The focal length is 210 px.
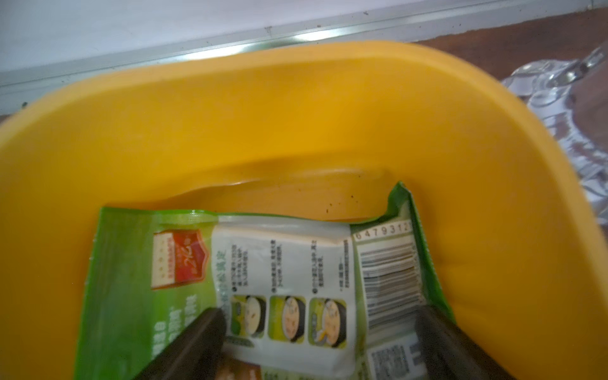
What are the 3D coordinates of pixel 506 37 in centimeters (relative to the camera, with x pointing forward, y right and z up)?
(14.7, 13.6, 9.9)

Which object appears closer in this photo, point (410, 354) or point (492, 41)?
point (410, 354)

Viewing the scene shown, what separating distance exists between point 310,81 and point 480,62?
13.6 cm

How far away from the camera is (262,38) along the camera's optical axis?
5.77 inches

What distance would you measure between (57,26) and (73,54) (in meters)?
0.014

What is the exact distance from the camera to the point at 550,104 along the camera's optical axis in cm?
11.1

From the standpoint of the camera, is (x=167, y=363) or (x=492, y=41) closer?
(x=167, y=363)

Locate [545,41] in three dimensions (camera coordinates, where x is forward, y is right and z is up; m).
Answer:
(0.144, 0.160, 0.095)

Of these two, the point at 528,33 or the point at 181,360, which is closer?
the point at 181,360

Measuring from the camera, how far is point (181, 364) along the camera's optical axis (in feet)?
0.231

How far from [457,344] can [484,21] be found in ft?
0.637

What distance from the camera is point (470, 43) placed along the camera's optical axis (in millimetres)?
146

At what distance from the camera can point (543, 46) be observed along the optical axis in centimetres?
14.3

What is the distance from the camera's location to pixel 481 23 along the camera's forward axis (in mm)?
150

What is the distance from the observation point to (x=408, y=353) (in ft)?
0.293

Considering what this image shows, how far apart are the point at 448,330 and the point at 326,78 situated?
9.1 centimetres

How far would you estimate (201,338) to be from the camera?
3.20 inches

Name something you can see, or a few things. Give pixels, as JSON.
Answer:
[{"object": "green packet", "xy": [282, 273]}]
